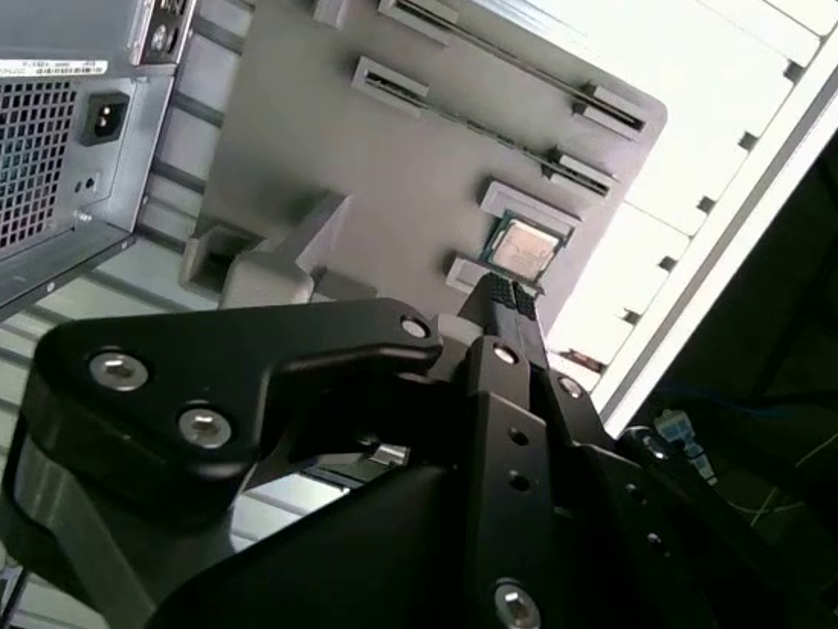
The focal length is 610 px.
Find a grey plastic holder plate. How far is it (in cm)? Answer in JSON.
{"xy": [304, 135], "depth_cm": 32.5}
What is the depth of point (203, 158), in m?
0.34
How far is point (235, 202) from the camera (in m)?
0.34
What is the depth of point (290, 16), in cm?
30.0
